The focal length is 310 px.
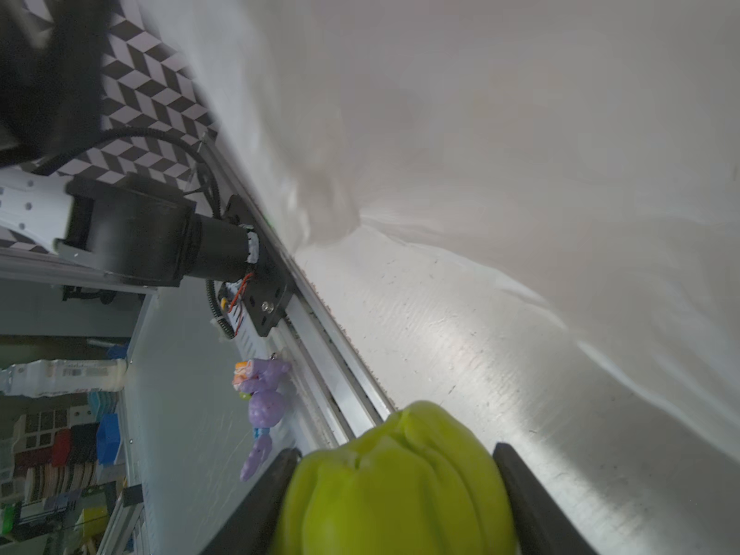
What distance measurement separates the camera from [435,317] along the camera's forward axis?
0.194 meters

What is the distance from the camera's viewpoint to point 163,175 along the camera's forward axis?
0.499 m

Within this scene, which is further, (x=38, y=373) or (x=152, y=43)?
(x=38, y=373)

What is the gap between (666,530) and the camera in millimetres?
117

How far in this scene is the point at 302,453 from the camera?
0.854ft

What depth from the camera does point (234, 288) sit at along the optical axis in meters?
0.346

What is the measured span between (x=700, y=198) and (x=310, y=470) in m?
0.172

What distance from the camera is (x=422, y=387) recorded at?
19.2 cm

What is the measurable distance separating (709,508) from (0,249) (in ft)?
2.413

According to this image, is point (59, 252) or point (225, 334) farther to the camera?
point (225, 334)

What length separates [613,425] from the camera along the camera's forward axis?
0.432ft

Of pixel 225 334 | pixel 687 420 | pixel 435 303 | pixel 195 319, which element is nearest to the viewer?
pixel 687 420

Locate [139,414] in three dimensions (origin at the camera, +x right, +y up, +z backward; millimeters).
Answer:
(-397, -222, -531)

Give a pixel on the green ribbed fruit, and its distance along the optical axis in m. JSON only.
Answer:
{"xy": [397, 485], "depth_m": 0.066}

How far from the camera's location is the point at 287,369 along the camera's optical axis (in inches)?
10.92

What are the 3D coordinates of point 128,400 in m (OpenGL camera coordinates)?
(-0.454, -0.216, -0.579)

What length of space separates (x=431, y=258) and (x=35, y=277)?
2.017ft

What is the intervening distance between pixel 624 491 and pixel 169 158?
61.7 cm
